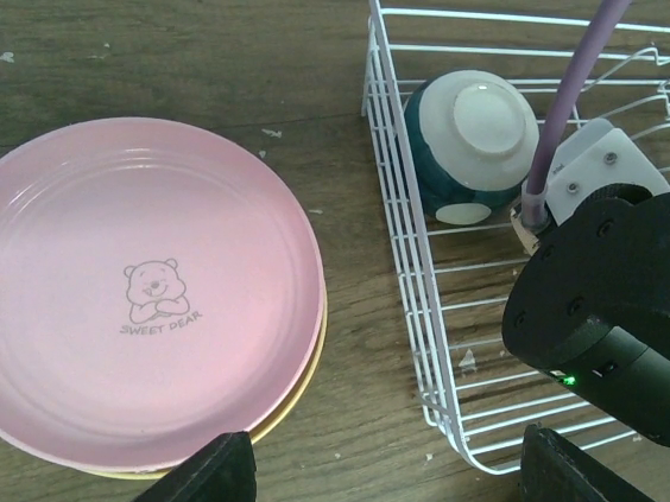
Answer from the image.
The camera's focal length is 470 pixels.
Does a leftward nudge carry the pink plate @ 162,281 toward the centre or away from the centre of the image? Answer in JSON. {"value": "away from the centre"}
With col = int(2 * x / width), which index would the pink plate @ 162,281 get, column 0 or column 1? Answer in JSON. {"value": "column 0"}
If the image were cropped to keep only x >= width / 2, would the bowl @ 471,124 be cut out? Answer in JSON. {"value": "no"}
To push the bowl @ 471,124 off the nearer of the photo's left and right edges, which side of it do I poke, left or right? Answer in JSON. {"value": "left"}
